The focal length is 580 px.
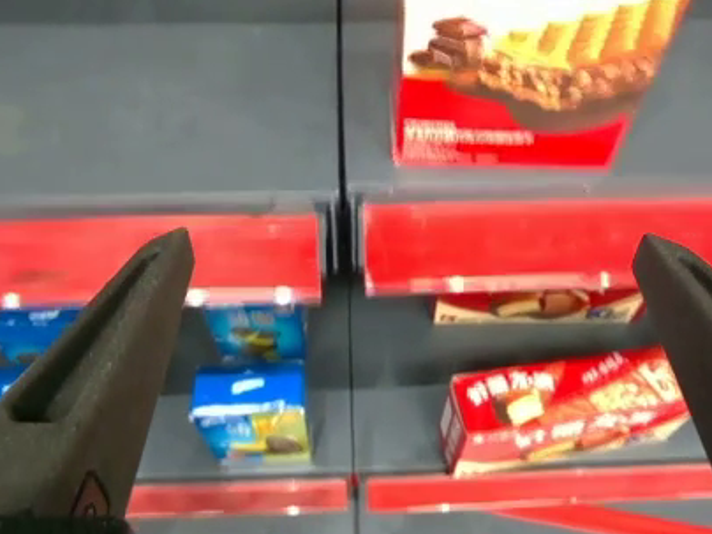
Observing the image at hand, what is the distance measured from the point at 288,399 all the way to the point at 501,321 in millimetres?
273

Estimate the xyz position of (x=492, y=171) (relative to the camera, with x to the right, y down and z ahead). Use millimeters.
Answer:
(60, -42, 252)

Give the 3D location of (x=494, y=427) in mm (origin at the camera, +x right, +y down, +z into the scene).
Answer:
(119, 138, 491)

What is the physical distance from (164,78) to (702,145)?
26.9 centimetres

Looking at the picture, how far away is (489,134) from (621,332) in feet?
1.56

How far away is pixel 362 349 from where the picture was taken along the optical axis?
0.63 metres

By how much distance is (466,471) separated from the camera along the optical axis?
0.54 m

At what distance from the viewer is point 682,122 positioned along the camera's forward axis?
0.27 m

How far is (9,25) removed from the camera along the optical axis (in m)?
0.34

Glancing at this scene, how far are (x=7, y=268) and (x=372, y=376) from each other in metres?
0.41

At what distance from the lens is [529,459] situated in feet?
1.77

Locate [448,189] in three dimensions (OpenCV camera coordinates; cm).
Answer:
(4.0, -3.4, 24.8)

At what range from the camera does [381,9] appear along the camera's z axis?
0.34 m

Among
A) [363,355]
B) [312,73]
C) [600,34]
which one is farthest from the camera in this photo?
[363,355]

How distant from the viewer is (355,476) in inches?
22.24

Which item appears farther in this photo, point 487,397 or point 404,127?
point 487,397

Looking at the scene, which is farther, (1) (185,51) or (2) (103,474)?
(1) (185,51)

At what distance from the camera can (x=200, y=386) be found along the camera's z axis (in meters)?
0.49

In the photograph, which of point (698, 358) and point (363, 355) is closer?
point (698, 358)

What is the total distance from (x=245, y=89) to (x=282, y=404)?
279 mm

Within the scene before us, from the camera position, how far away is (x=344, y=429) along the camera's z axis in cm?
58.4

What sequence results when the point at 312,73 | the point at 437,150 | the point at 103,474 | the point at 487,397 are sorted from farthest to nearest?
the point at 487,397
the point at 312,73
the point at 437,150
the point at 103,474

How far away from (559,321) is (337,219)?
46.0 centimetres
